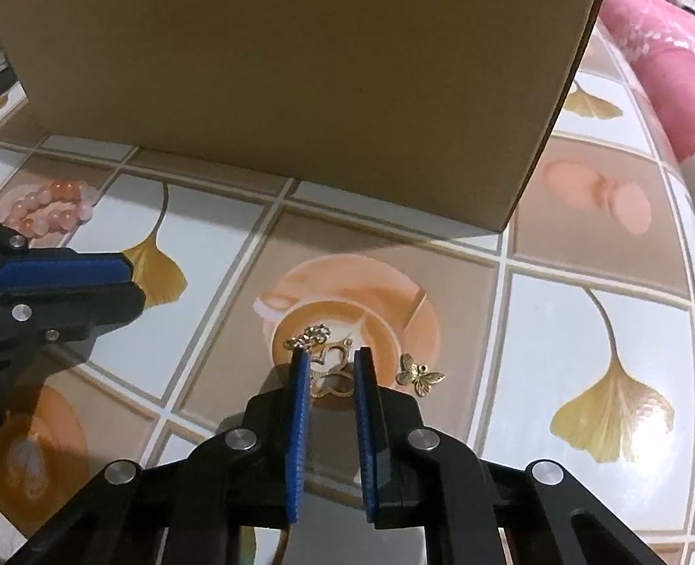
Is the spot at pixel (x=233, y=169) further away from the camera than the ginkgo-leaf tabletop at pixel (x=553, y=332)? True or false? True.
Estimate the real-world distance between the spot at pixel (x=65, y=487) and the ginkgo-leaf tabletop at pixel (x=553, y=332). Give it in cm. Around 18.5 centimeters.
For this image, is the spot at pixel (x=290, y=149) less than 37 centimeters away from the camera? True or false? True.
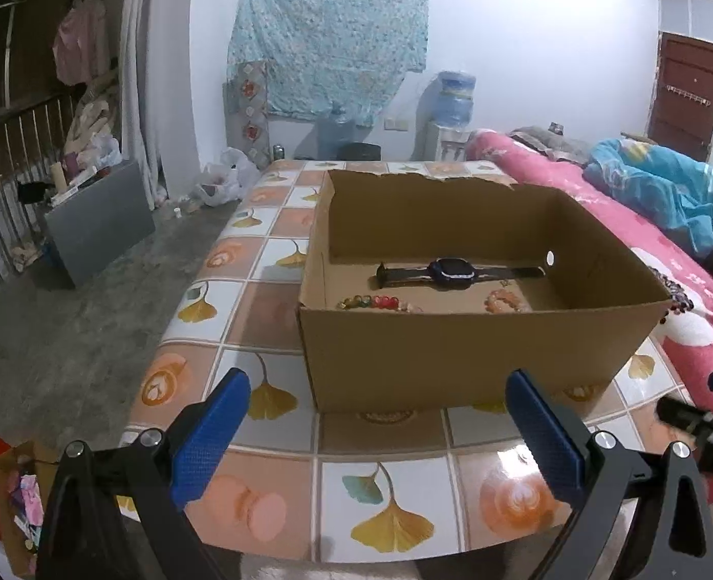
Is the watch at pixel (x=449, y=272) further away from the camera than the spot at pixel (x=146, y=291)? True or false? False.
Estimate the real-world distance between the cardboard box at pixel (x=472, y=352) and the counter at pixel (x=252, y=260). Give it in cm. Around 29.4 centimeters.
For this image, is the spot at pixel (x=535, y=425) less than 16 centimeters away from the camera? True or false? True.
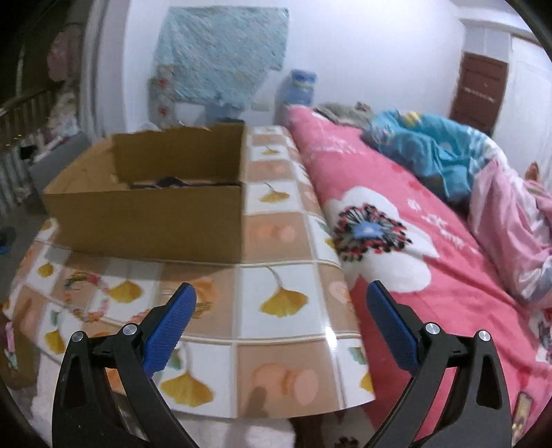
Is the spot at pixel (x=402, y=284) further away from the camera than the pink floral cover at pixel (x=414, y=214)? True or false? False.
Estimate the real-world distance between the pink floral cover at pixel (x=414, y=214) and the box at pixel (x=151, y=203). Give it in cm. Around 41.0 centimeters.
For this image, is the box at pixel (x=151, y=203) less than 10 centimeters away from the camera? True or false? False.
